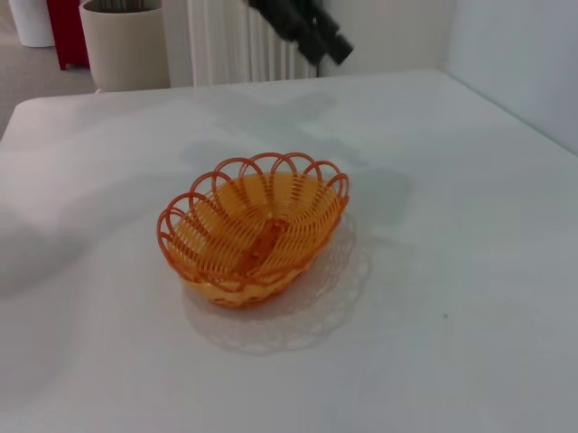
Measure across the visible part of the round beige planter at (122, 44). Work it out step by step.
Real size ≈ 25.8 cm
Endpoints: (87, 48), (165, 40)
Size in pixels = √((165 - 87)² + (48 - 40)²) = 78 px
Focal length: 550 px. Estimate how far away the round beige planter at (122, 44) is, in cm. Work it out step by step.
Depth = focal length × real size / size in pixels = 550 × 25.8 / 78 = 181.9 cm
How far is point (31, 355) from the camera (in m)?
0.33
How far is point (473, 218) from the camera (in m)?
0.47
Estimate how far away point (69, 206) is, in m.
0.48
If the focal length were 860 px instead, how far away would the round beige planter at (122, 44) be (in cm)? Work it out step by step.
Depth = focal length × real size / size in pixels = 860 × 25.8 / 78 = 284.5 cm
